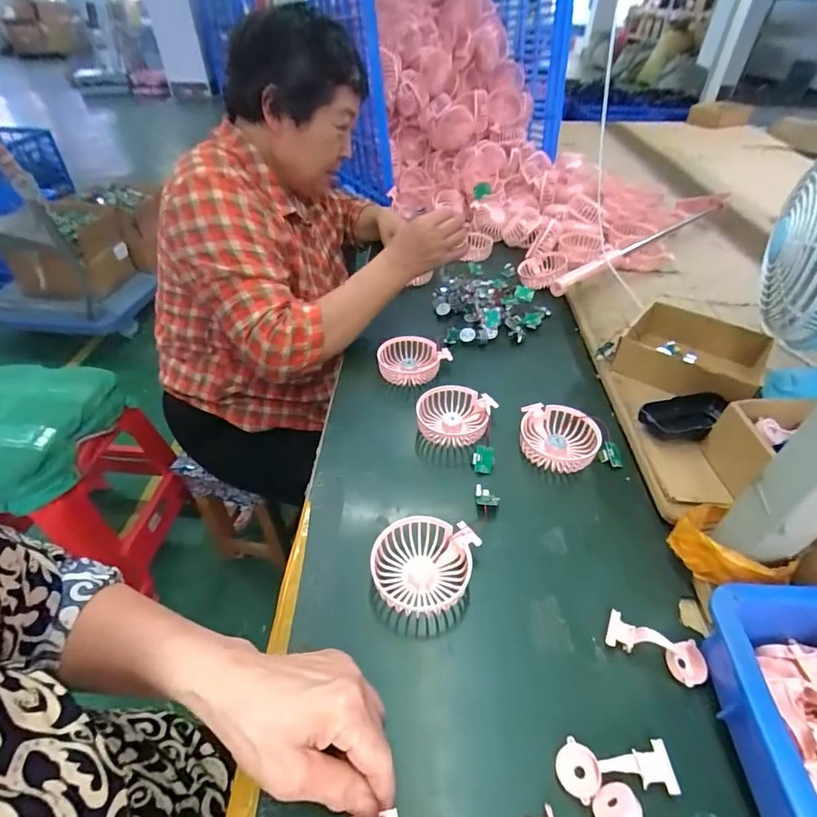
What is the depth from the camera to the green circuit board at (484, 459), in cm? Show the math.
Edge pixels: (482, 445), (482, 475)
Physical span across the view ≈ 3.5 cm
Span in the image = 475 - 445 = 30 px
Focal length ≈ 450 px
Distance from the camera = focal length × physical span / span in the image = 450 × 3.5 / 30 = 52.5 cm
